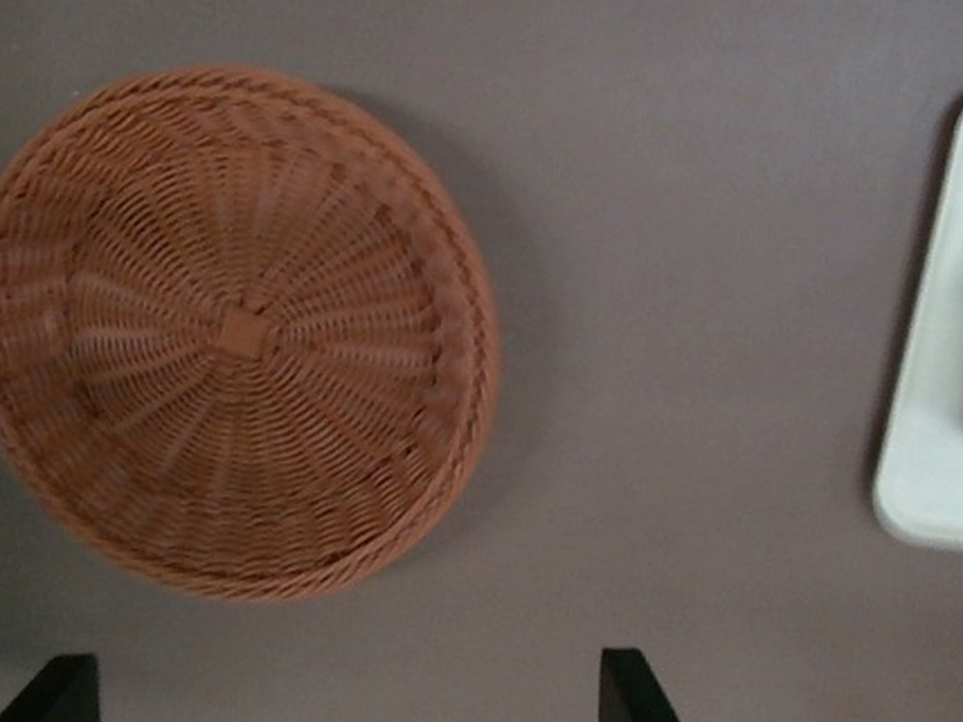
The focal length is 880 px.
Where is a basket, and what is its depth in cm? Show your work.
Location: (235, 322)
Edges: (232, 68), (232, 597)
Apparent size = 597 − 68 = 529 px
Physical size ≈ 29.1 cm
Distance from the camera = focal length × physical size / apparent size = 880 × 29.1 / 529 = 48.4 cm
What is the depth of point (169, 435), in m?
0.520
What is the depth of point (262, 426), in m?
0.518
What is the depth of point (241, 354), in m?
0.511
